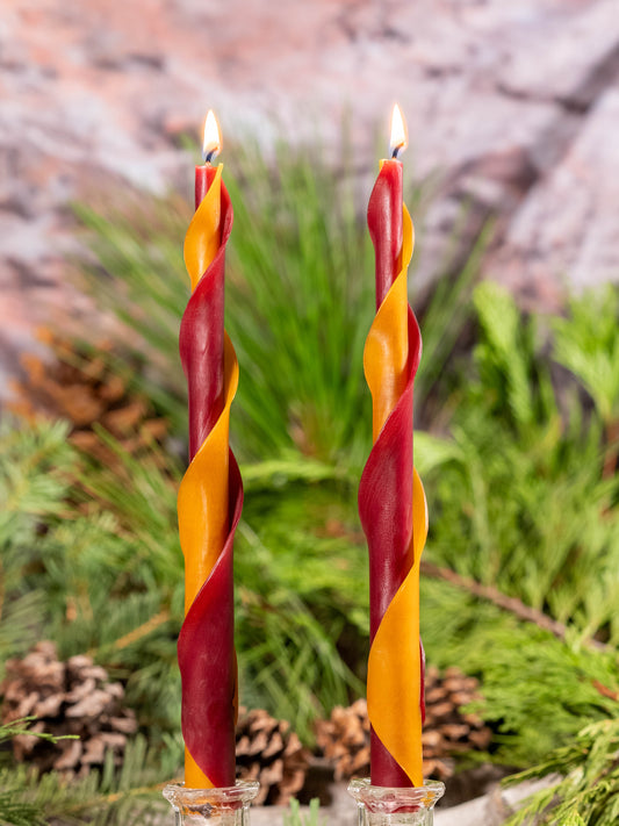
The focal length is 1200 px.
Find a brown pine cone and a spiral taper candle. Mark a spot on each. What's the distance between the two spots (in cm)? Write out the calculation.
Brown pine cone: pixel (434, 733), depth: about 63.2 cm
Spiral taper candle: pixel (391, 497), depth: about 43.5 cm
Gap across the image: about 14.3 cm
Depth gap = 63.2 - 43.5 = 19.7 cm
Total distance = sqrt(gap across the image^2 + depth gap^2) = sqrt(14.3^2 + 19.7^2) = 24.3 cm
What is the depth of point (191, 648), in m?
0.437
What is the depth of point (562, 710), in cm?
56.7
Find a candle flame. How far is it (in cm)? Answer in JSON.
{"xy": [397, 133], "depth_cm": 46.9}
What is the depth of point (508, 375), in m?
0.872
